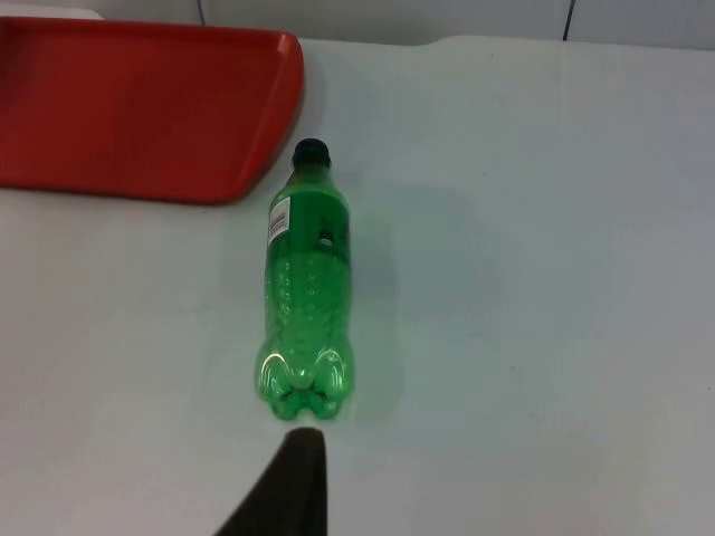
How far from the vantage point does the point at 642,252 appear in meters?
0.527

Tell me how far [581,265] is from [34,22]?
0.621 m

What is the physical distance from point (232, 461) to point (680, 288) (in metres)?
0.341

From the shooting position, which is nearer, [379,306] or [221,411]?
[221,411]

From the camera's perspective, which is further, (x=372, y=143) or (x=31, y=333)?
(x=372, y=143)

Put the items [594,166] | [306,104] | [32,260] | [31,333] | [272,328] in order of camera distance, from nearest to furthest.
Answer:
1. [272,328]
2. [31,333]
3. [32,260]
4. [594,166]
5. [306,104]

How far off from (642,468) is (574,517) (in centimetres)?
5.6

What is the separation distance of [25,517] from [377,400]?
0.725 feet

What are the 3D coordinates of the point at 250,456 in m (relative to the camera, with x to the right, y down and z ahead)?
(-0.065, 0.105, 0.424)

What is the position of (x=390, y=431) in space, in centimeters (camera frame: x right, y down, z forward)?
(2.2, 9.2, 43.3)

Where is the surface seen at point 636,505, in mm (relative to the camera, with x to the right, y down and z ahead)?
(163, 127, 400)

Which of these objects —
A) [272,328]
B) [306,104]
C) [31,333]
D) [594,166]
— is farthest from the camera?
[306,104]

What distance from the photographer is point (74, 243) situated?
544 mm

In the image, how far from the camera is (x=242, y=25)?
76.3cm

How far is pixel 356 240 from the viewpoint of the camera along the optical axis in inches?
21.32

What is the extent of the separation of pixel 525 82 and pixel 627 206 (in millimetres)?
186

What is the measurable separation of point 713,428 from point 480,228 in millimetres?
217

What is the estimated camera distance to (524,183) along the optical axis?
579 millimetres

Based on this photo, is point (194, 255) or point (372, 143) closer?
point (194, 255)

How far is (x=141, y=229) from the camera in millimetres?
553

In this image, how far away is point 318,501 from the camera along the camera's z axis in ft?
0.314

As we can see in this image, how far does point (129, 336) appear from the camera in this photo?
1.591ft

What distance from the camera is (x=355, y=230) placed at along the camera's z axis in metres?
0.549
